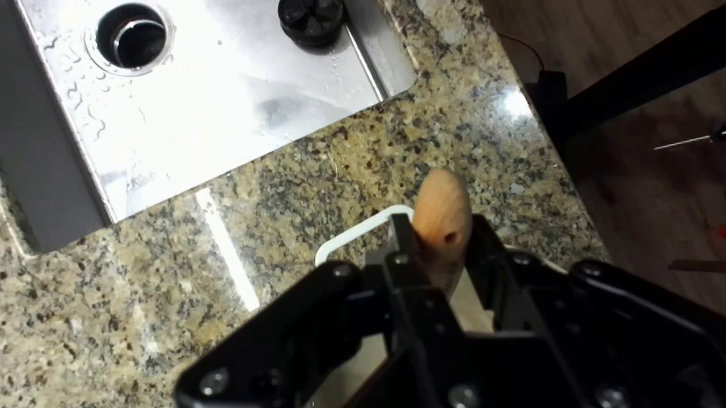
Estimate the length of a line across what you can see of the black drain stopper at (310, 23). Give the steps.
True span ~ 7.8 cm
Endpoints: (281, 23), (342, 23)
Span in the image = 342 - 281 = 61 px
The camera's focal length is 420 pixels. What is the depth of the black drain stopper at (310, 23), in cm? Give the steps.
Distance = focal length * true span / span in the image = 420 * 7.8 / 61 = 53.7 cm
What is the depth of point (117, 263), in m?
0.37
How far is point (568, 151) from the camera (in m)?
1.30
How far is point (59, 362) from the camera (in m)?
0.36
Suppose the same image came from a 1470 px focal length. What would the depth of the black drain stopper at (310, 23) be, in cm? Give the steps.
Distance = focal length * true span / span in the image = 1470 * 7.8 / 61 = 188.0 cm
